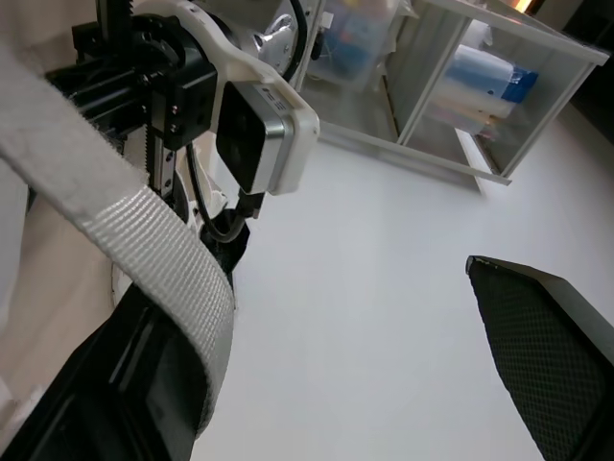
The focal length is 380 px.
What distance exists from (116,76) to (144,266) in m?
0.116

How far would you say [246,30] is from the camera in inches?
7.92

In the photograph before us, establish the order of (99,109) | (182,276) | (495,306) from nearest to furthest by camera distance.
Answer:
(182,276)
(495,306)
(99,109)

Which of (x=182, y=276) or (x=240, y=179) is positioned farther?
(x=240, y=179)

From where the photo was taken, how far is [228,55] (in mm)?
162

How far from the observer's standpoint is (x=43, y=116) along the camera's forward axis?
0.203 ft

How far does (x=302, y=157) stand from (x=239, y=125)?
0.100 feet

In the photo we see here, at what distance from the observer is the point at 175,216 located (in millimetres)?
69

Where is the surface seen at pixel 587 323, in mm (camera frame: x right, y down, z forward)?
(49, 16, 65)

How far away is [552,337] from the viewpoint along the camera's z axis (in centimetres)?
6.9

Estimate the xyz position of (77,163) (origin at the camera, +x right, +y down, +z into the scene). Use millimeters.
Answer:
(-39, -11, 63)

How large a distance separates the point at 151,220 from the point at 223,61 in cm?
12.1

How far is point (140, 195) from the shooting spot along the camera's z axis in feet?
0.218

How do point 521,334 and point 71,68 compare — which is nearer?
point 521,334

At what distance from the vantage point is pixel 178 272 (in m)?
0.065

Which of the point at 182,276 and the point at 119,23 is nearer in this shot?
the point at 182,276

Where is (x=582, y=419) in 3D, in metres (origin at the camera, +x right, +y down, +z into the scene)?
(0.046, 0.032, 0.062)

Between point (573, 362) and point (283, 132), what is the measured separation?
124mm

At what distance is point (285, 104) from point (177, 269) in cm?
11.3

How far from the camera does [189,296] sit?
6.5cm

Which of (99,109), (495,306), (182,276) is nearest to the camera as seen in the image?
(182,276)

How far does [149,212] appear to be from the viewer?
6.6cm
